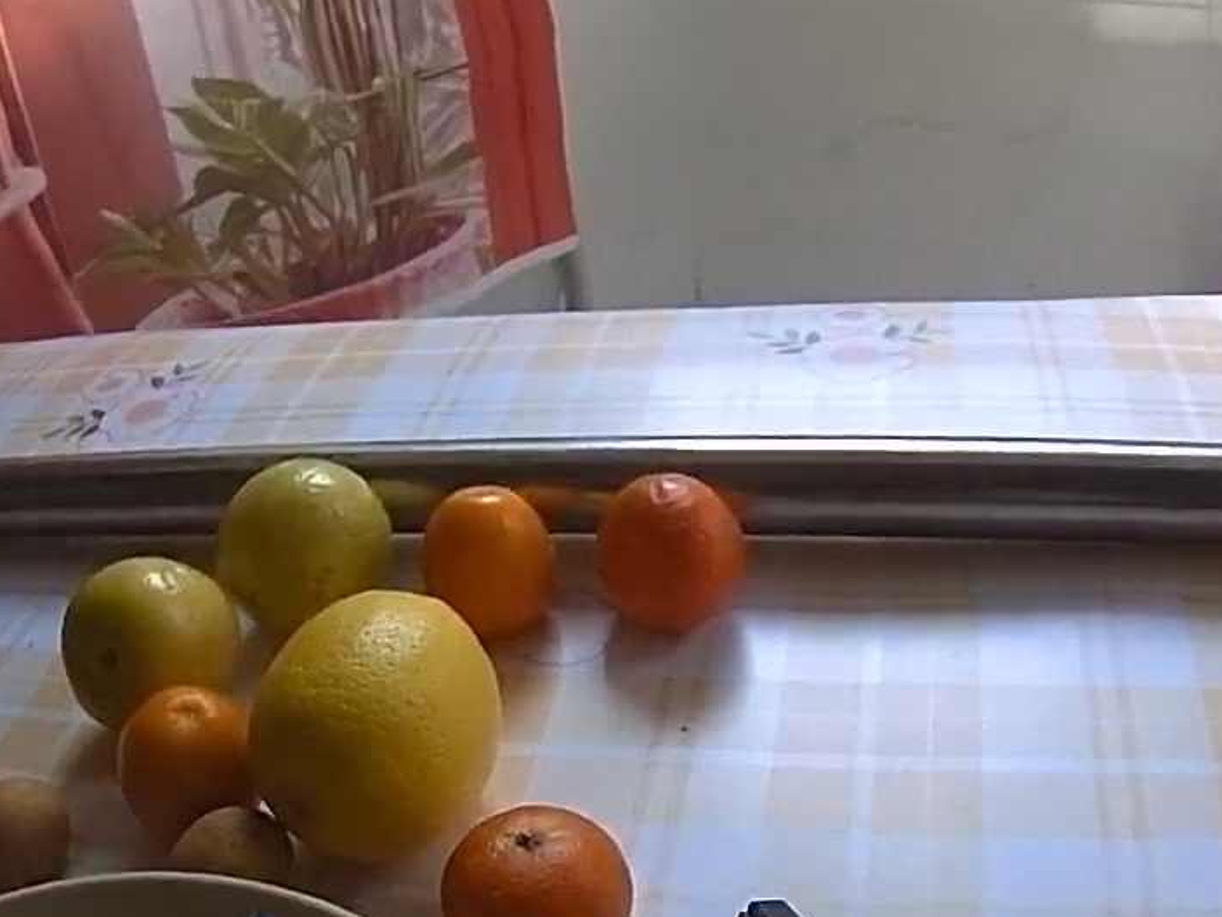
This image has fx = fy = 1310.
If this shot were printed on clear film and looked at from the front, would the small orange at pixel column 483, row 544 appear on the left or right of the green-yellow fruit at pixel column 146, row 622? Right
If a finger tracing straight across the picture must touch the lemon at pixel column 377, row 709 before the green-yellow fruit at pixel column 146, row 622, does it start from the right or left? Right
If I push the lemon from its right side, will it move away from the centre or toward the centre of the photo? Away from the centre
